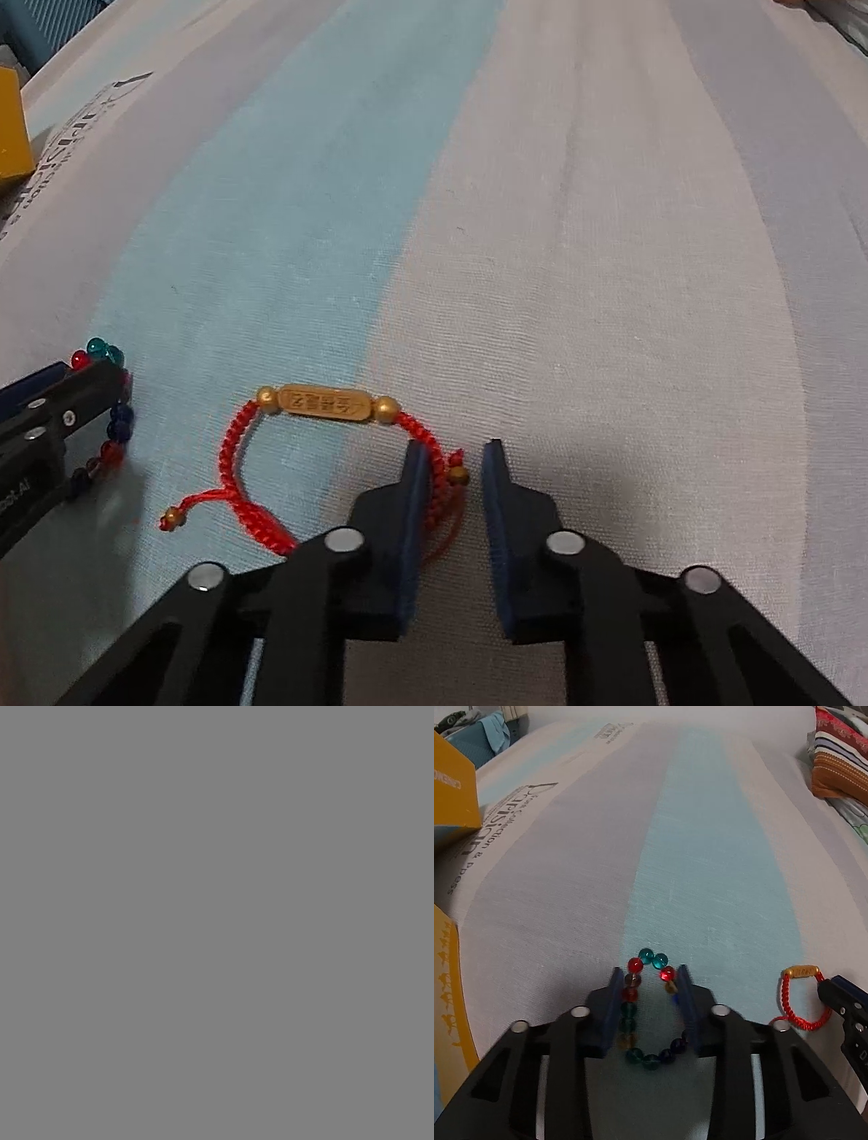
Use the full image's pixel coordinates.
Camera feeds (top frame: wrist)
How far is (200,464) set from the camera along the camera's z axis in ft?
0.417

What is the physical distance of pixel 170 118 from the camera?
0.798 ft

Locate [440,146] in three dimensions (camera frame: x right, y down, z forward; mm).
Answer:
(2, -92, 186)

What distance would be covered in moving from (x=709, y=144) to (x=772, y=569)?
0.193 meters

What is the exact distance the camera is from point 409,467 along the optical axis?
10.4 cm

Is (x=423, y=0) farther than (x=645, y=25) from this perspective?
Yes

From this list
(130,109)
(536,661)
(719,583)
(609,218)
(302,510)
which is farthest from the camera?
(130,109)

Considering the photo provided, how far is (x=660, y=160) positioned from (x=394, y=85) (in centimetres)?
14.6

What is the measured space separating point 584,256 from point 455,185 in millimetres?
60

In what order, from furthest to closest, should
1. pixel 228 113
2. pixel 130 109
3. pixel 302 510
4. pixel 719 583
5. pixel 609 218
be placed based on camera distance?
pixel 130 109 → pixel 228 113 → pixel 609 218 → pixel 302 510 → pixel 719 583

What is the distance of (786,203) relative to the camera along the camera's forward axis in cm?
15.5

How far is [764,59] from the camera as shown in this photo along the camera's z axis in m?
0.232

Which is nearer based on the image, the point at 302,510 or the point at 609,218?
the point at 302,510

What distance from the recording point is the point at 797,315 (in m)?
0.128

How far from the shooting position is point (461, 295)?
146 mm

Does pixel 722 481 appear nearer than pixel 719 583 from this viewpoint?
No

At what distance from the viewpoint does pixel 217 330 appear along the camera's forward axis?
0.499ft

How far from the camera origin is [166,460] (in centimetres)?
13.0

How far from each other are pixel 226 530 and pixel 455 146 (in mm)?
176

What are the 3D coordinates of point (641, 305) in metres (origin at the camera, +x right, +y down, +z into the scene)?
(0.069, -0.016, 0.137)

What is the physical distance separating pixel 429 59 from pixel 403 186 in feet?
0.406

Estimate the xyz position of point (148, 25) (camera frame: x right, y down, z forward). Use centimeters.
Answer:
(-41.4, -45.5, 41.0)

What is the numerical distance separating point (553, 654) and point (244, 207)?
20.4cm
